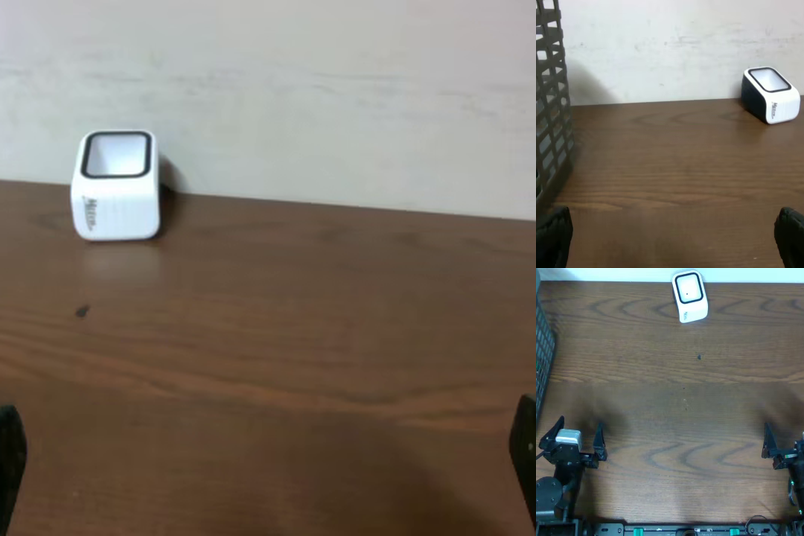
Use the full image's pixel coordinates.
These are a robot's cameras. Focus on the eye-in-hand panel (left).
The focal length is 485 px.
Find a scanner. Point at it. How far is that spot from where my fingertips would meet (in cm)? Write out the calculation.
Where the fingertips would meet: pixel (258, 443), depth ≈ 9.5 cm
Scanner: pixel (118, 186), depth ≈ 47.9 cm
Forward = object depth - fingertip depth = 47.9 - 9.5 = 38.4 cm
Right of the fingertips ≈ -13.9 cm
Down from the fingertips ≈ -11.3 cm
Distance = √(forward² + right² + down²) = √(38.4² + (-13.9)² + (-11.3)²) = 42.4 cm
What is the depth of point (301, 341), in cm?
37.4
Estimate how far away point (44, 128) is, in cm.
60.6
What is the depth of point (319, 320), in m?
0.398
